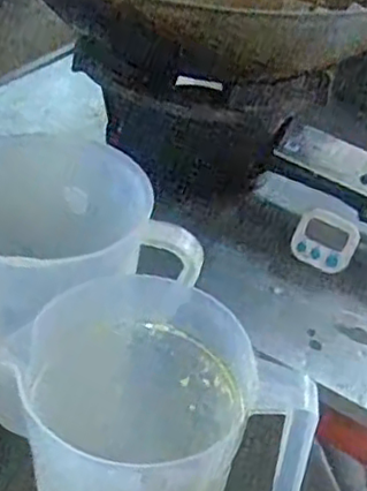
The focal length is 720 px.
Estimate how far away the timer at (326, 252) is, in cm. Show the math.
Edges: (296, 225), (354, 254)
Real span ≈ 7.1 cm
Apparent span = √((354 - 296)² + (254 - 225)²) = 65 px
Distance from the camera = focal length × real span / apparent span = 720 × 7.1 / 65 = 78.6 cm
